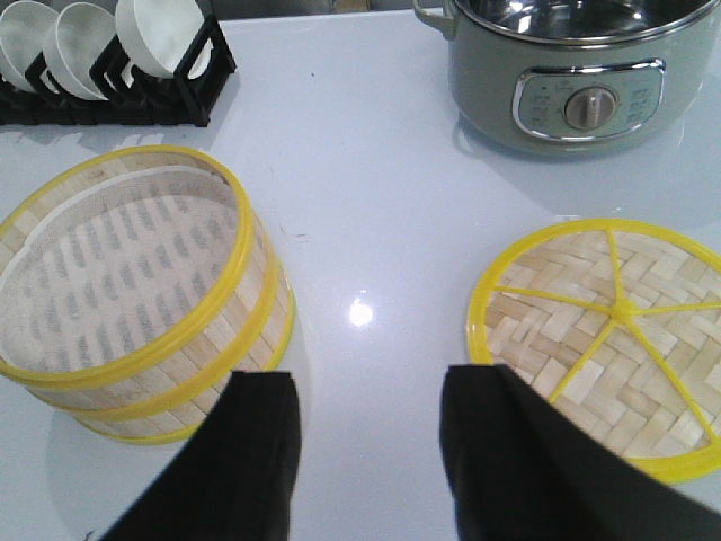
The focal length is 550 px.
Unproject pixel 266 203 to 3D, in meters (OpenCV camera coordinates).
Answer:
(-0.097, -0.058, 0.595)

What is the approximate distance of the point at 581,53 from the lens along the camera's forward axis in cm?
44.5

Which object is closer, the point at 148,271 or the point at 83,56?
the point at 148,271

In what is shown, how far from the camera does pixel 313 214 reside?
0.574 m

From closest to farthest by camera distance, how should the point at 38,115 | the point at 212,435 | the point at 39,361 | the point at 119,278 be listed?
the point at 212,435
the point at 39,361
the point at 119,278
the point at 38,115

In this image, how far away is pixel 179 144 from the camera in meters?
0.678

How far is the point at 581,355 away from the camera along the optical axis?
402mm

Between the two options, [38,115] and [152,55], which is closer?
[152,55]

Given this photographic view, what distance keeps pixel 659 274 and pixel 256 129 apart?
0.459m

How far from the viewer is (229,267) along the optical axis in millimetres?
377

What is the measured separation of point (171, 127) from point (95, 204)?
0.239 metres

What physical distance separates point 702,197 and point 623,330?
0.629 ft

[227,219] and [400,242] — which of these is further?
[400,242]

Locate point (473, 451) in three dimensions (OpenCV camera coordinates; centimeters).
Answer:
(1.8, 3.0, 8.6)

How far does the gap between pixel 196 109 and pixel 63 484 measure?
423 mm

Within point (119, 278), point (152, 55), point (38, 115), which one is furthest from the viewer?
point (38, 115)

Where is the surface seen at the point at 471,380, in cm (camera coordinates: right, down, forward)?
(2.2, 2.3, 10.6)

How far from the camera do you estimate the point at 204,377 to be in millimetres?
407

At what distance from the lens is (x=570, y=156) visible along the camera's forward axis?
0.561 meters

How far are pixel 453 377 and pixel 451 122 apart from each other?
54.6 centimetres

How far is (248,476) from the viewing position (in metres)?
0.078

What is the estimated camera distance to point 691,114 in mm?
568

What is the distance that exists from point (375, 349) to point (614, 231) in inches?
8.92
